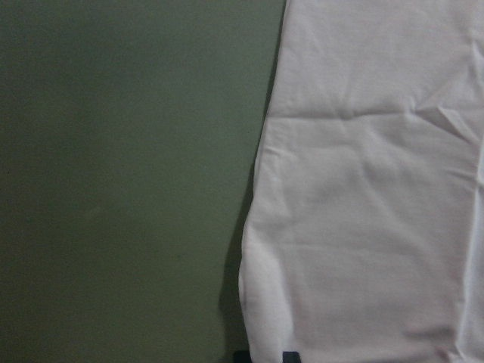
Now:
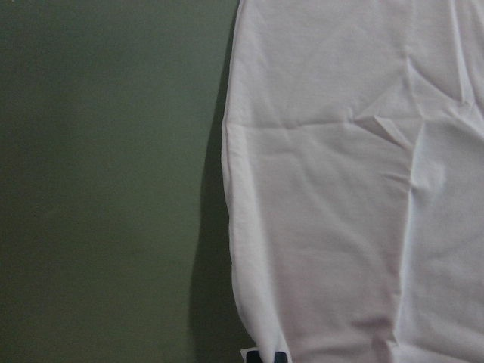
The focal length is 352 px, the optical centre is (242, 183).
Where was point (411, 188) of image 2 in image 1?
[478, 187]
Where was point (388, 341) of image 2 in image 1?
[449, 353]
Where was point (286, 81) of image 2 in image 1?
[342, 68]
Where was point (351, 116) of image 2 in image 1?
[413, 107]
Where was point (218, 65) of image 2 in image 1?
[269, 51]
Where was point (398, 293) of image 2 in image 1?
[461, 301]
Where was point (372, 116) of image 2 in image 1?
[436, 107]
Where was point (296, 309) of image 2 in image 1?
[350, 315]
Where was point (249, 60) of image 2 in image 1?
[301, 46]
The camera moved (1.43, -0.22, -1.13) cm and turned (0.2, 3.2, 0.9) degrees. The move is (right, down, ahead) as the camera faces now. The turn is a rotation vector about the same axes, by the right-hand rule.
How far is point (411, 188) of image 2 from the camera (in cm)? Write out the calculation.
Match in image 1: (478, 187)
Lens distortion: small
Without the rotation = (478, 187) rotated by (-0.2, -3.2, -0.9) degrees = (451, 185)
Disparity in x = 451 - 411 = 40 px
Pixels from centre = 451 - 242 = 209 px
Depth = (focal length × move right - pixels from centre × move ahead) / disparity = (352 × 1.43 - 209 × (-1.13)) / 40 = (503.36 - (-236.17)) / 40 = 739.53 / 40 = 18.5 cm
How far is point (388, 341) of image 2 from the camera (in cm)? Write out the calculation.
Match in image 1: (449, 353)
Lens distortion: small
Without the rotation = (449, 353) rotated by (-0.2, -3.2, -0.9) degrees = (426, 346)
Disparity in x = 426 - 388 = 38 px
Pixels from centre = 426 - 242 = 184 px
Depth = (focal length × move right - pixels from centre × move ahead) / disparity = (352 × 1.43 - 184 × (-1.13)) / 38 = (503.36 - (-207.92)) / 38 = 711.28 / 38 = 18.7 cm
